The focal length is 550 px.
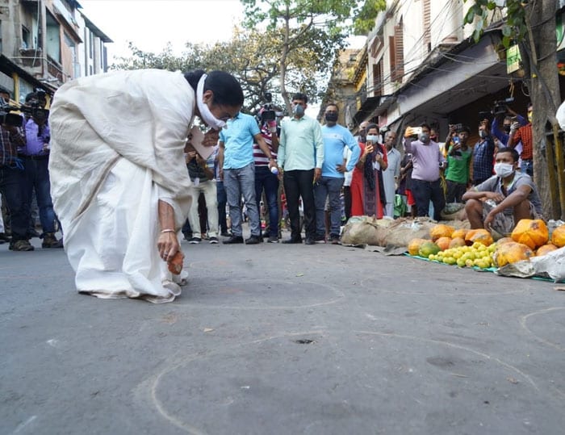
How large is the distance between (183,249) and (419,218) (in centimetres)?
295

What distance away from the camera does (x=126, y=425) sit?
1395 mm

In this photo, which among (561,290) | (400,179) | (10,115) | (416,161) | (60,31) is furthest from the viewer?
(60,31)

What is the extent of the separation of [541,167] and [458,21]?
30.0 feet

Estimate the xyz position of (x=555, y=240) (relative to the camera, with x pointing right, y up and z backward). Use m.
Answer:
(2.31, -0.20, -4.63)

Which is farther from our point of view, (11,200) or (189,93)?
(11,200)

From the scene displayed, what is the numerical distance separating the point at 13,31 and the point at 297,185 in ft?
63.0

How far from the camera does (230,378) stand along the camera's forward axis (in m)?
1.71

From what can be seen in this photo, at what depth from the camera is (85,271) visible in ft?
9.96

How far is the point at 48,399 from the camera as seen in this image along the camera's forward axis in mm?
1559

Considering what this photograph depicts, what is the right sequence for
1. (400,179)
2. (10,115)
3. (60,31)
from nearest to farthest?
1. (10,115)
2. (400,179)
3. (60,31)

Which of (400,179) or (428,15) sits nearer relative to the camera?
(400,179)

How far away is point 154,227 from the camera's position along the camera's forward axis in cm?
295

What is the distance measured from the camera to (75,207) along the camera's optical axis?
3098 millimetres

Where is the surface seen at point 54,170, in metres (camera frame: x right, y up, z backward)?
(-1.31, 0.27, -3.14)

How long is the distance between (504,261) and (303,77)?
19574 millimetres

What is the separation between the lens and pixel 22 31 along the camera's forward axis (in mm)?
22297

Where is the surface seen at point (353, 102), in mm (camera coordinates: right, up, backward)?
(3599, 5816, -27531)

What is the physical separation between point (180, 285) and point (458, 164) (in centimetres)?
735

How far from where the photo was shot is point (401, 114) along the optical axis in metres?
17.2

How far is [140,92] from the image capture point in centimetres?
301

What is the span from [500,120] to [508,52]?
4.86 feet
